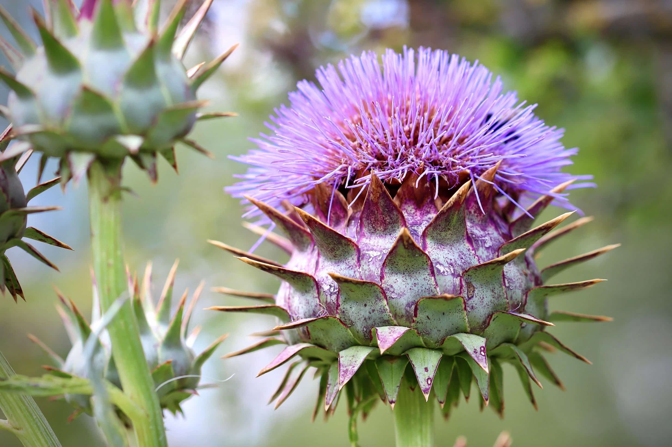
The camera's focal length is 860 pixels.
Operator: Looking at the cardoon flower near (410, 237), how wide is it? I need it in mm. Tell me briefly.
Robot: 95 millimeters
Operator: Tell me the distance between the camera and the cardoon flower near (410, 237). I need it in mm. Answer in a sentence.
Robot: I'd estimate 191 millimeters.
